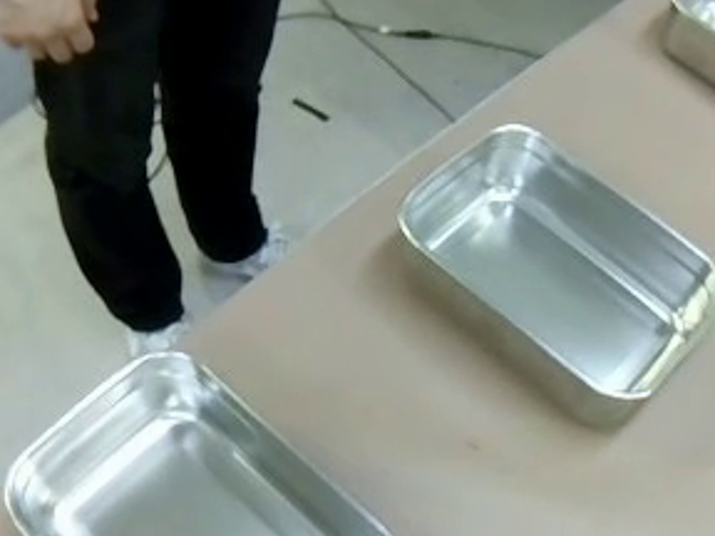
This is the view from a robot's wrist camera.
measured depth of the spot at (x=564, y=18) (centimeters)	216.2
the spot at (x=279, y=509) distance to camera (centimeters)	47.2
the spot at (x=547, y=306) distance from viewpoint (centimeters)	56.5
